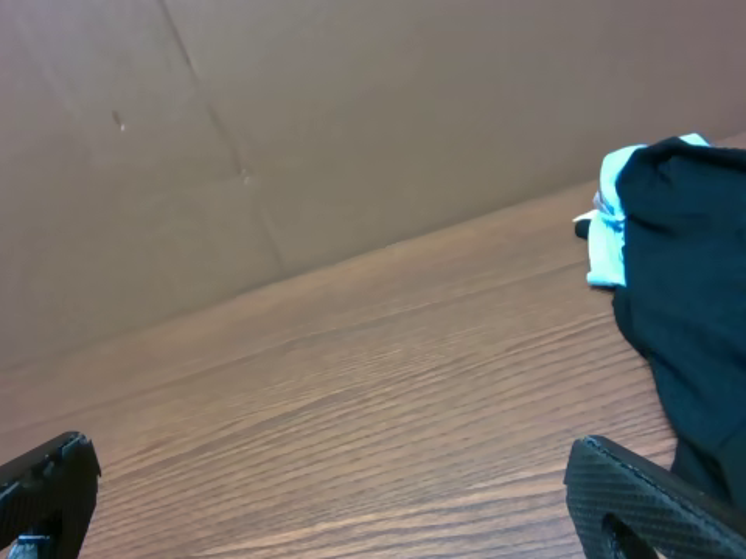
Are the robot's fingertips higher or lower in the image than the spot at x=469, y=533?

Higher.

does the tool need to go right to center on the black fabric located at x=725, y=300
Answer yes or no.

Yes.

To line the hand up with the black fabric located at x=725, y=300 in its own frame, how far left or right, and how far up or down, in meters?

right: 0.244, down: 0.071

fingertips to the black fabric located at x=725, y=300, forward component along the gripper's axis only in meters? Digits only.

0.207

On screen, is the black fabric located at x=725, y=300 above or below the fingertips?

Above.

